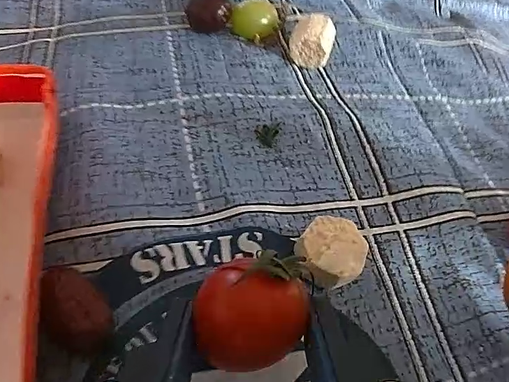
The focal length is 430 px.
Two claims: the pale chunk is to the left of the red tomato near <251, 323>, or the pale chunk is to the right of the red tomato near <251, 323>, from the camera's view. Which direction appears in the false claim: left or right?
Left

If this image were projected onto a thin screen and watched from in front of the screen, would the dark brown fruit near <75, 309> appear to the left or right of the pale chunk?
Left

For an observer way out past the red tomato near <251, 323> and the pale chunk, facing the camera, which would be the background object, the pale chunk or the red tomato near <251, 323>?
The red tomato

Assuming identical actual sizes, which would cover fewer pixels: the red tomato near <251, 323> or the pale chunk?
The pale chunk

What sign is the red tray near <49, 133>'s horizontal offset from centre if rightward counts as positive, negative or positive?
Negative

If a divider were set up midway between the red tomato near <251, 323> and the dark brown fruit near <75, 309>, which compartment would the red tomato near <251, 323> end up in, from the camera's view: right or left?
Right

